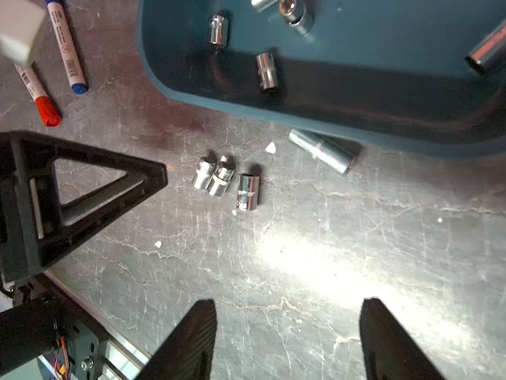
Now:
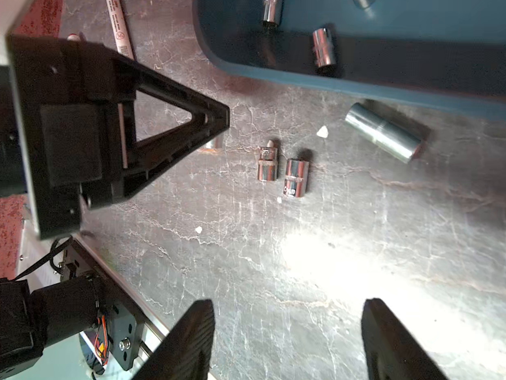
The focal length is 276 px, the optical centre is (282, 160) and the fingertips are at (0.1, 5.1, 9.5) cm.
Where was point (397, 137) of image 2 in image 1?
[333, 154]
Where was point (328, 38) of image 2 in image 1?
[271, 62]
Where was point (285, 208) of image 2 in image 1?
[240, 219]
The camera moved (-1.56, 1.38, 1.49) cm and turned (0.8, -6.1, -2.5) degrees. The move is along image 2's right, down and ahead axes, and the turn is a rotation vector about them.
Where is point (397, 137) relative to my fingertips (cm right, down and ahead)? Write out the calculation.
In image 1: (333, 154)
Lens distortion: small
Corrected for the turn = (333, 154) rotated by (-0.8, 6.1, 2.5) degrees = (364, 161)
Parallax in x = 364 - 397 = -33 px
Pixels from centre = 364 - 282 = 82 px
Depth = (focal length * move right - pixels from centre * move ahead) / parallax = (276 * (-1.56) - 82 * 1.49) / (-33) = (-430.56 - 122.18) / (-33) = -552.74 / (-33) = 16.7 cm
Right of the camera = (x - centre x) * depth / focal length = (397 - 282) * 16.7 / 276 = 7.0 cm
Down from the camera = (y - centre y) * depth / focal length = (137 - 160) * 16.7 / 276 = -1.4 cm
Offset = (right, down, depth) - fingertips = (7.0, -1.4, 16.7) - (0.1, 5.1, 9.5) = (6.9, -6.5, 7.2) cm
Between the fingers? no
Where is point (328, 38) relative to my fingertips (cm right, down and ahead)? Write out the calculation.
In image 1: (271, 62)
Lens distortion: small
Corrected for the turn = (271, 62) rotated by (-0.8, 6.1, 2.5) degrees = (305, 66)
Parallax in y = 66 - 38 = 28 px
Pixels from centre = 66 - 160 = -94 px
Depth = (focal length * move down - pixels from centre * move ahead) / parallax = (276 * 1.38 - (-94) * 1.49) / 28 = (380.88 - (-140.06)) / 28 = 520.94 / 28 = 18.6 cm
Right of the camera: about 3.1 cm
Down from the camera: about -7.7 cm
Offset = (right, down, depth) - fingertips = (3.1, -7.7, 18.6) - (0.1, 5.1, 9.5) = (3.0, -12.8, 9.1) cm
Between the fingers? no
